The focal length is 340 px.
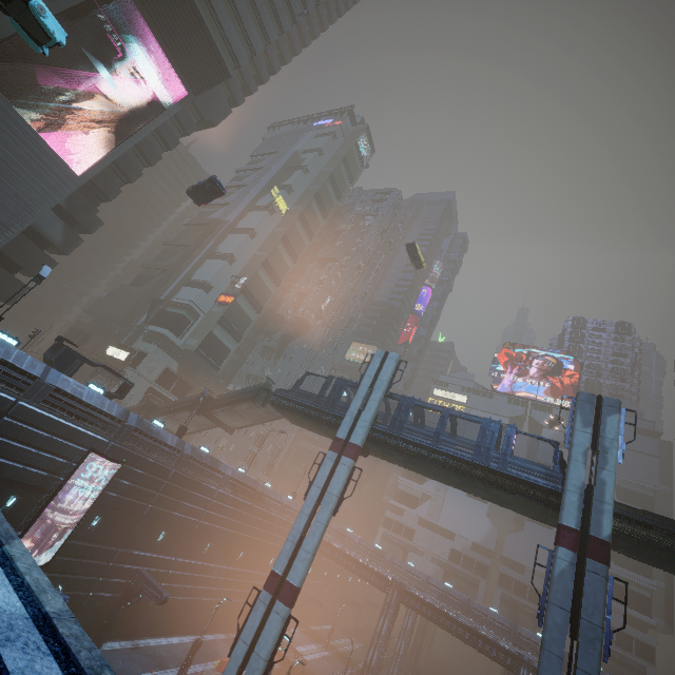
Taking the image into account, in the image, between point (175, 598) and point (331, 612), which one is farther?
point (331, 612)

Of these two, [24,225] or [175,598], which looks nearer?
[24,225]

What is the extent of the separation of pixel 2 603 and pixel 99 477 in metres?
23.7

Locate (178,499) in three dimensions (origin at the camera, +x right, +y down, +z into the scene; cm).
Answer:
(-1319, 1345, 2805)

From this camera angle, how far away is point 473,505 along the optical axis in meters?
76.9

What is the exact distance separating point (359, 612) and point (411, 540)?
17923mm

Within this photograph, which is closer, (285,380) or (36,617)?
(36,617)

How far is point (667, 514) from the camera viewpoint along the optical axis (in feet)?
220

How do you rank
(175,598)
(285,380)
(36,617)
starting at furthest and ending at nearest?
(285,380)
(175,598)
(36,617)

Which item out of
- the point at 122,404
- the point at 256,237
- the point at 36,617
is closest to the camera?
the point at 36,617

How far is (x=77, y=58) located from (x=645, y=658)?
121 m

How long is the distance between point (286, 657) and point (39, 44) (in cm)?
4767

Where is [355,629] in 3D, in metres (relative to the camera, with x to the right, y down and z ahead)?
(3.53, 55.79, 64.56)

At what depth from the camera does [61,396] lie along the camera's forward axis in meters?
20.2

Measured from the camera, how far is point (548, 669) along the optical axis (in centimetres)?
1473

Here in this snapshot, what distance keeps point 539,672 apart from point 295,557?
13.1 m

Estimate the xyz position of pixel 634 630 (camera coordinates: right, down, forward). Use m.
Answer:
(50.94, 50.22, 57.91)

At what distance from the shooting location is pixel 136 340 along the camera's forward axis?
153 feet

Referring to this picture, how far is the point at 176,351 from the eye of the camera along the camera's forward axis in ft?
159

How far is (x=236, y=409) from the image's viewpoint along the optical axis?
33188 millimetres

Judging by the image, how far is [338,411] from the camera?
27531 millimetres

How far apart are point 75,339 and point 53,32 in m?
50.8

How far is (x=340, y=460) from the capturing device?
2378 centimetres
